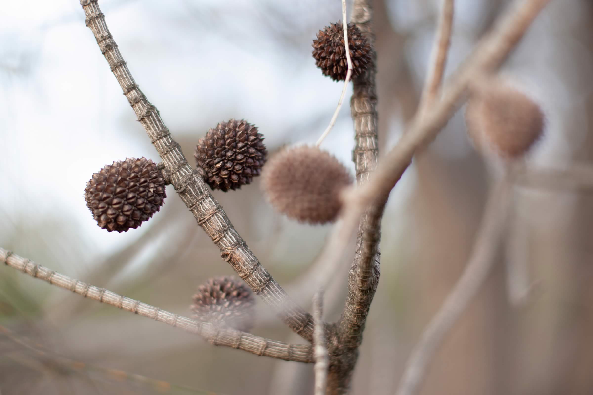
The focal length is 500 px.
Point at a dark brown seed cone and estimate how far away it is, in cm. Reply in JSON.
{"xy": [305, 184], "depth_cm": 13.8}
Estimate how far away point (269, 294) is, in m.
0.174
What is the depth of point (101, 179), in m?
0.166
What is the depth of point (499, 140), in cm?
13.7
